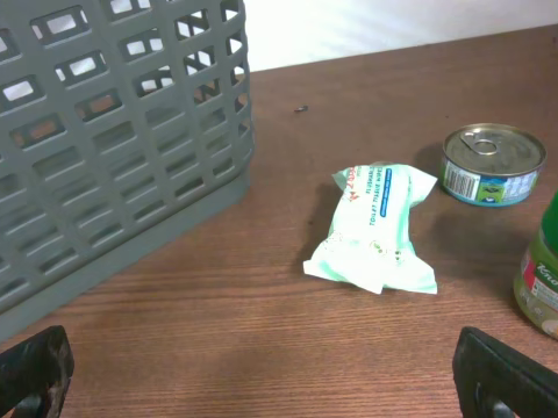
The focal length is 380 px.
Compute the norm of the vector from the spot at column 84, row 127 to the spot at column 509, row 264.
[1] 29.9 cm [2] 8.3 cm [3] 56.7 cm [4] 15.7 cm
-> 1
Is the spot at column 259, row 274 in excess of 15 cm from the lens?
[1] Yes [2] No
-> 1
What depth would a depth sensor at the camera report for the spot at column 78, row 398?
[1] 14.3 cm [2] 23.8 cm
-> 2
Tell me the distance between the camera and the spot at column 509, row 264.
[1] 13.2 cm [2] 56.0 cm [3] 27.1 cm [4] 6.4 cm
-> 3
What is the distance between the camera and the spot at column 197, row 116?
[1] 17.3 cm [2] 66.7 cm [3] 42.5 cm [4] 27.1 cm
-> 4
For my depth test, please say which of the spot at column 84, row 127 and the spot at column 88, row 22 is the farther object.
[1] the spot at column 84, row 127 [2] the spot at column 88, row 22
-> 1
